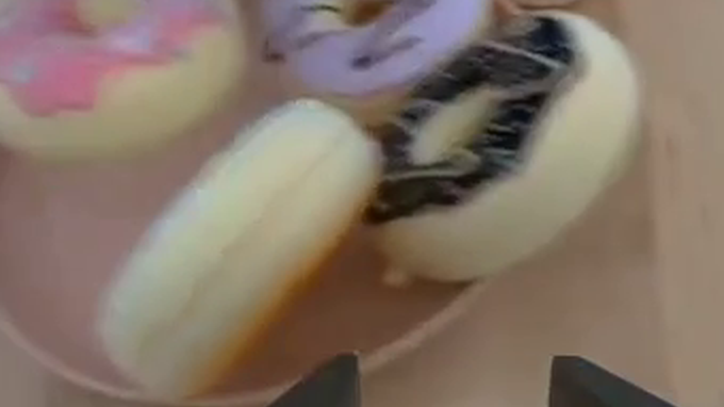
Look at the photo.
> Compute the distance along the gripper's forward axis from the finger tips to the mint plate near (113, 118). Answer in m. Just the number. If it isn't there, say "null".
null
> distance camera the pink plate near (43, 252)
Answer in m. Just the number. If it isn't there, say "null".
0.227
